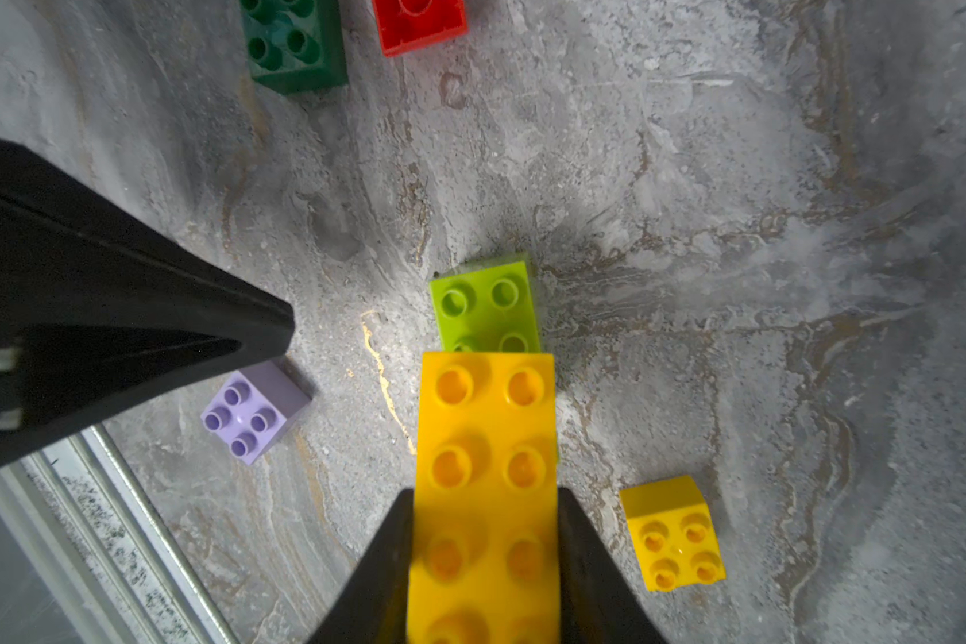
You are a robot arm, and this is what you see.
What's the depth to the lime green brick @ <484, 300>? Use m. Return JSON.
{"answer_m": 0.124}
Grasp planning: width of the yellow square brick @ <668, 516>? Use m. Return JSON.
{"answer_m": 0.032}
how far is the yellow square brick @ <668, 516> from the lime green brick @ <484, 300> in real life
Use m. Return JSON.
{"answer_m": 0.115}
